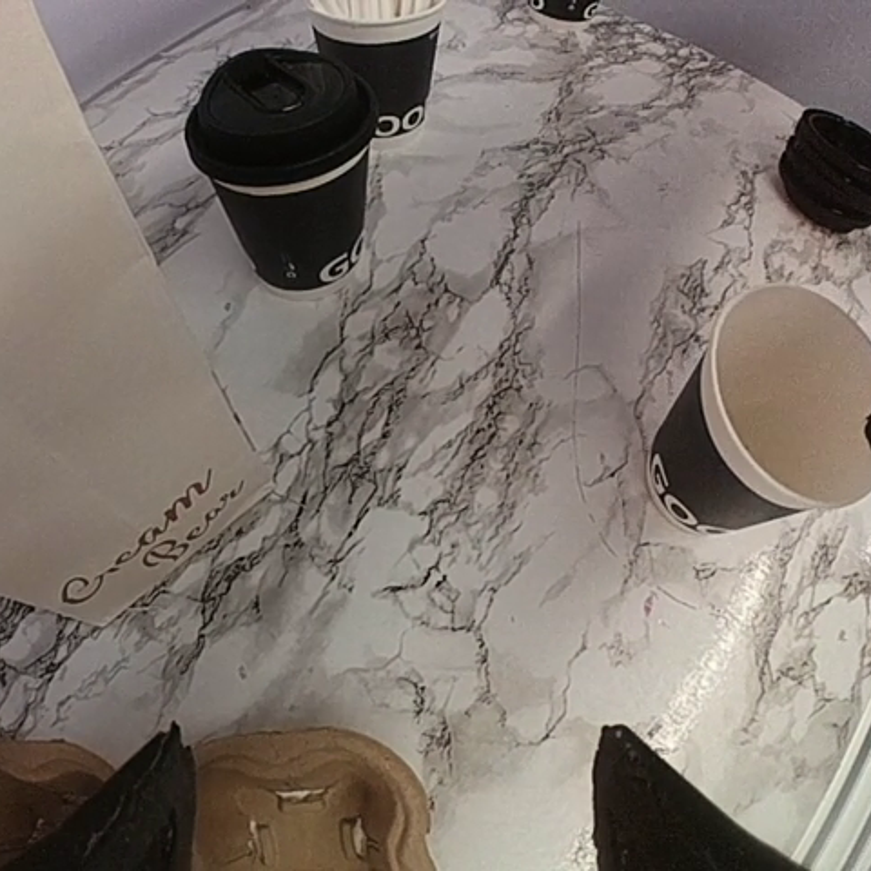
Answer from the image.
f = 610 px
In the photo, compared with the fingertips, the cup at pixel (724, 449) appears higher.
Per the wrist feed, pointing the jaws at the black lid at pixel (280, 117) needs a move up.
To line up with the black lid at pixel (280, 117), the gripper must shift left.
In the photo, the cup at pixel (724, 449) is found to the right of the gripper.
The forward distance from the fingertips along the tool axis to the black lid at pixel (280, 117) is 206mm.
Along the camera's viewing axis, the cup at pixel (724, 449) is 190mm out.
